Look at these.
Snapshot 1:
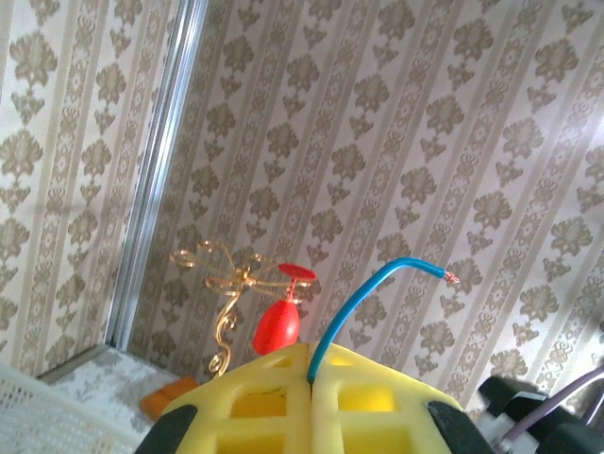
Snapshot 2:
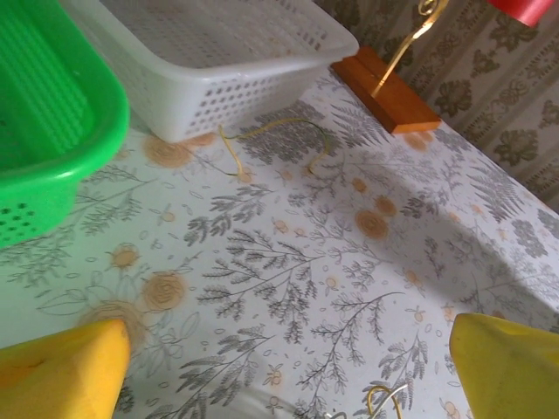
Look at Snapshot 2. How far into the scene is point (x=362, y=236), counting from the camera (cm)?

About 34.5 centimeters from the camera.

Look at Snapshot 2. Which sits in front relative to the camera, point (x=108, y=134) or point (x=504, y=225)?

Point (x=108, y=134) is closest.

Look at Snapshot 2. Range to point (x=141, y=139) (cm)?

Roughly 31.7 centimeters from the viewpoint.

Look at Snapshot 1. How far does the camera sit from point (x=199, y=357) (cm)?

It's 86.3 centimeters away.

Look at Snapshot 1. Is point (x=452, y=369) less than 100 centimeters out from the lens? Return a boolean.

True

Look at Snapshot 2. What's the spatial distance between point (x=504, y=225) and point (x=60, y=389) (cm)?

Roughly 52.2 centimeters.

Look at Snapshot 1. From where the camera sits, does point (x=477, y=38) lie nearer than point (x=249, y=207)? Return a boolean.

True

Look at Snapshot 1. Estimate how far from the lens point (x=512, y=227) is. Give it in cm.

67.1 centimeters from the camera.

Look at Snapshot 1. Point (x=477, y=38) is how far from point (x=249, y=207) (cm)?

It comes to 53.0 centimeters.

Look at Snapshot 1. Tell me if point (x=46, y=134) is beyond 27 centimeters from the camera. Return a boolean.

True

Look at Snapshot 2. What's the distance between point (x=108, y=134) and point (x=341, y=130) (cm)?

approx 32.9 centimeters

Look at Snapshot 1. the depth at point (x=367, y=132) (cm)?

Maybe 70.7 centimeters.

